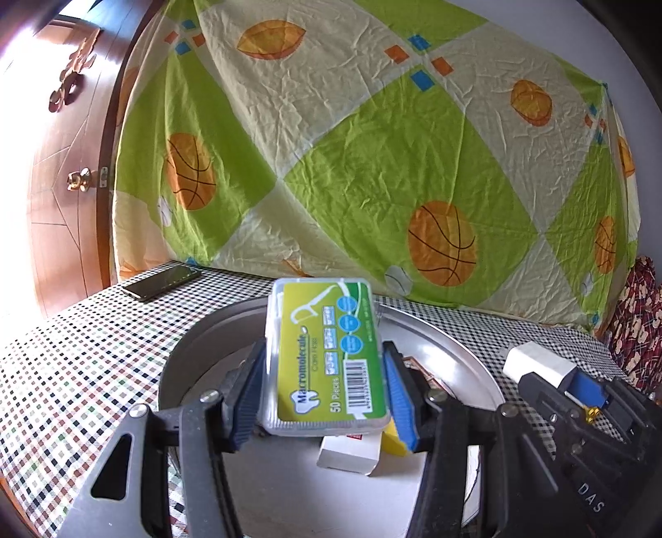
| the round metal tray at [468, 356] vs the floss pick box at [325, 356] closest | The floss pick box. |
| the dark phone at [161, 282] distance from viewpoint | 0.395 m. |
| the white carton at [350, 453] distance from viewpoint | 0.139 m. |
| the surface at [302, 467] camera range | 0.146 m. |
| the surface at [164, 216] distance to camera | 0.465 m. |
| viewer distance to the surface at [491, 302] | 0.463 m. |
